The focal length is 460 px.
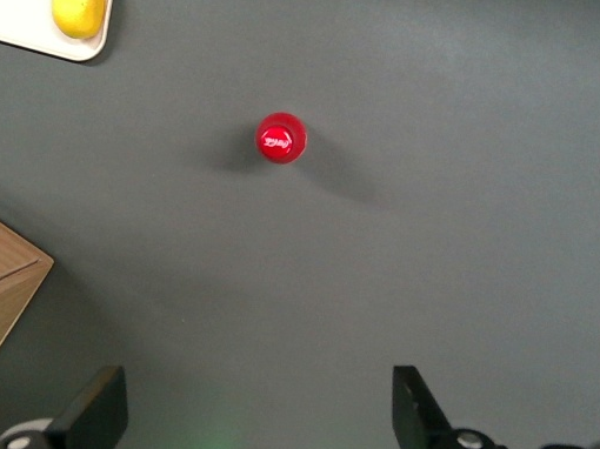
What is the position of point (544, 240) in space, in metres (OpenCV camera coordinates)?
(0.318, 0.020, 0.600)

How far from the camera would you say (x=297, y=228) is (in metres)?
0.593

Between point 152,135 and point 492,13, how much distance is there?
1.431 feet

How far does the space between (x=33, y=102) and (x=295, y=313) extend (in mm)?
434

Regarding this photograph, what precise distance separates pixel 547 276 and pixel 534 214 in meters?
0.089

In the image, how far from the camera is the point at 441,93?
0.557 m

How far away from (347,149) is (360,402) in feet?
1.177

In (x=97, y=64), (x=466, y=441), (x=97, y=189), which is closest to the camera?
(x=466, y=441)

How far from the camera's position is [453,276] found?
610 mm

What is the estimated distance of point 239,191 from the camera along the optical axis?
1.905 feet

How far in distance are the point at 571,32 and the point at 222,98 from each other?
0.423 meters

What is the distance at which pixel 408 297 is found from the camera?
2.022 ft

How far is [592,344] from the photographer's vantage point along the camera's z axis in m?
0.635

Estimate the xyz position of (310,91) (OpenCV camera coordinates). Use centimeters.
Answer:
(1.2, -16.4, 55.4)

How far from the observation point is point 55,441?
4.06 inches

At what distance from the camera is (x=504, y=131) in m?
0.568

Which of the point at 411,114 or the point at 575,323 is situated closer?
the point at 411,114

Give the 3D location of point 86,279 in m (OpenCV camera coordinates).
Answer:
(-0.291, 0.074, 0.605)

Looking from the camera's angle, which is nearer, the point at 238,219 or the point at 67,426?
the point at 67,426

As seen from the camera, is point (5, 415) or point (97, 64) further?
point (5, 415)

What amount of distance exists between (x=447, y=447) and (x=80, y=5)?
55.6 centimetres

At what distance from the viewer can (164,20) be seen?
0.533 metres

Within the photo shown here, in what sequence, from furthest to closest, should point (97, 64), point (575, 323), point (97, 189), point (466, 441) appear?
1. point (575, 323)
2. point (97, 189)
3. point (97, 64)
4. point (466, 441)
